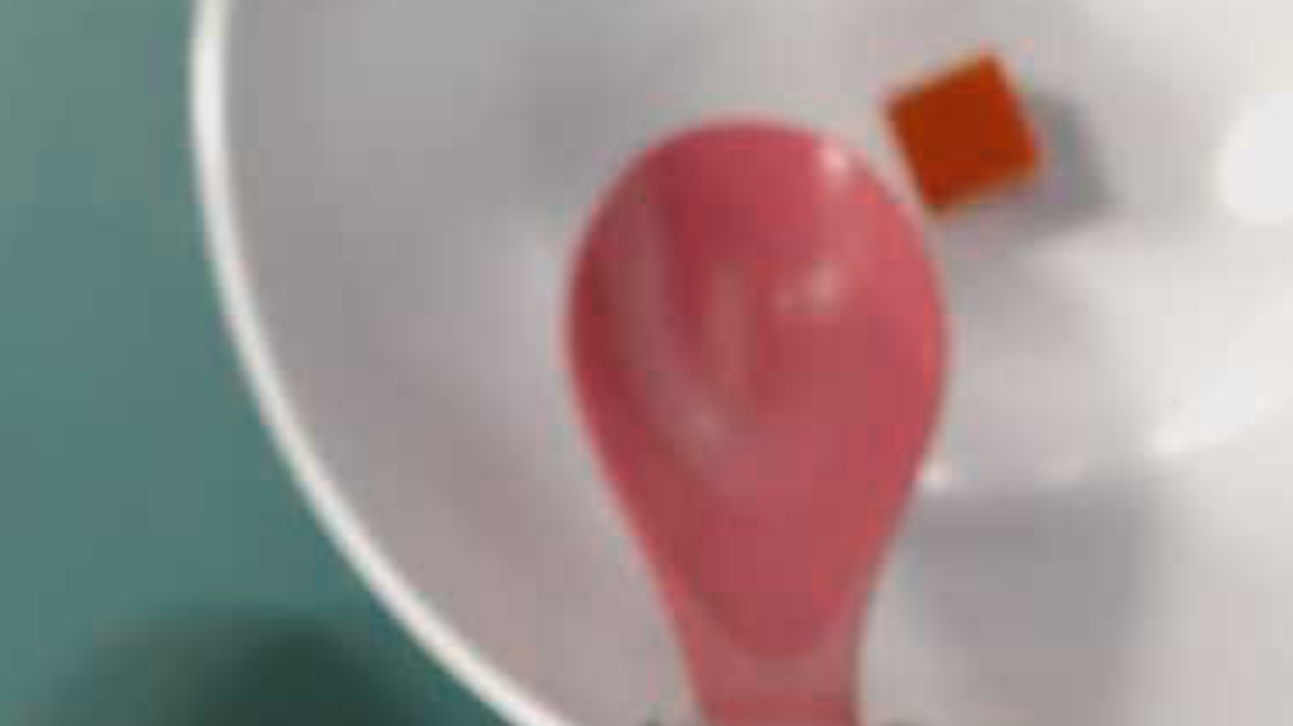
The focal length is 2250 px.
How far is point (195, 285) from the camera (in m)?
0.296
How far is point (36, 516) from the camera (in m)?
0.300
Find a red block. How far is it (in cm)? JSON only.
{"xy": [959, 126], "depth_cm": 25.6}
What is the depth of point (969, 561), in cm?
25.7
